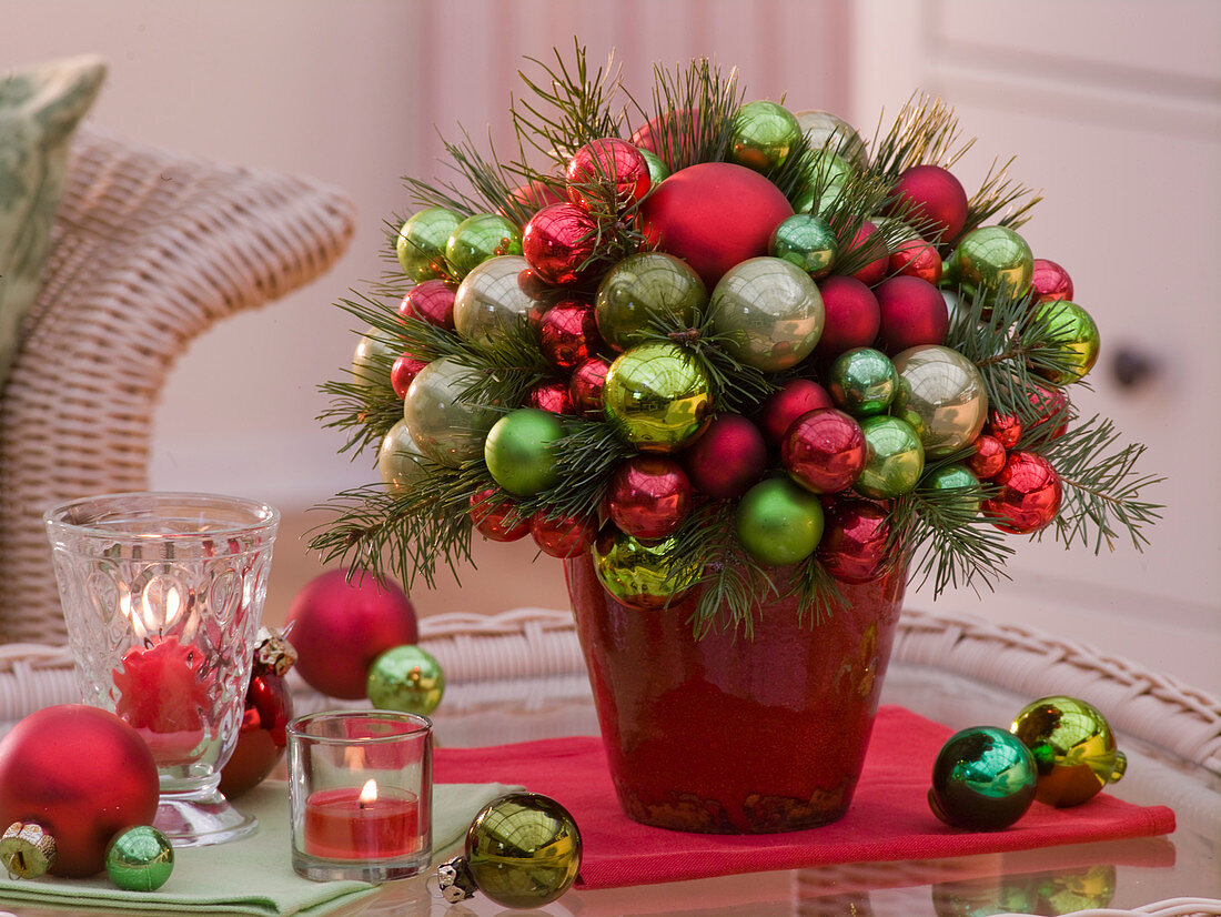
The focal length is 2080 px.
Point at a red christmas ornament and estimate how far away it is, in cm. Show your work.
Position in the image: (261, 716)
Edges: (240, 795), (281, 635)
Size in pixels = √((281 - 240)² + (795 - 635)²) = 165 px
True size ≈ 7.3 cm
Distance = focal length × true size / size in pixels = 2080 × 7.3 / 165 = 92.0 cm
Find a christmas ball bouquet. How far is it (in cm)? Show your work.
Position in the image: (728, 410)
Edges: (392, 275), (1137, 543)
Size in pixels = √((1137 - 392)² + (543 - 275)²) = 792 px
True size ≈ 31.3 cm
Distance = focal length × true size / size in pixels = 2080 × 31.3 / 792 = 82.2 cm
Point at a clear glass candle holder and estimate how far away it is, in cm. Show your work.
Position in the image: (169, 633)
Edges: (144, 493), (205, 843)
Size in pixels = √((205 - 144)² + (843 - 493)²) = 355 px
True size ≈ 14.9 cm
Distance = focal length × true size / size in pixels = 2080 × 14.9 / 355 = 87.3 cm
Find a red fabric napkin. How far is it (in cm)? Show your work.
Position in the image: (837, 842)
Edges: (434, 774), (1172, 823)
Size in pixels = √((1172 - 434)² + (823 - 774)²) = 740 px
True size ≈ 31.2 cm
Distance = focal length × true size / size in pixels = 2080 × 31.2 / 740 = 87.7 cm
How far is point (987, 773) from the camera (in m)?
0.86
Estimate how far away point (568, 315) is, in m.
0.81
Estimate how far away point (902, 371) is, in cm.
80.8
